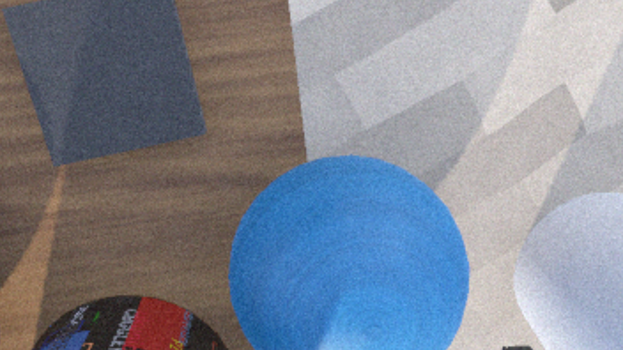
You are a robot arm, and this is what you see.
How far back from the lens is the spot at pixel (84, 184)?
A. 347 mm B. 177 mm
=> B.
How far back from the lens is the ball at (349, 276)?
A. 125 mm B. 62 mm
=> A.
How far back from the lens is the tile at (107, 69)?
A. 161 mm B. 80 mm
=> A.
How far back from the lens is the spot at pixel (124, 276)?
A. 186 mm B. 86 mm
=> A.
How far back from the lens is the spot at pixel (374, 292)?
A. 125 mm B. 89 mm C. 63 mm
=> A.
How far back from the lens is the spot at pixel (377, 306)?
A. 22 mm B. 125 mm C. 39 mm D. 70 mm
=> B.
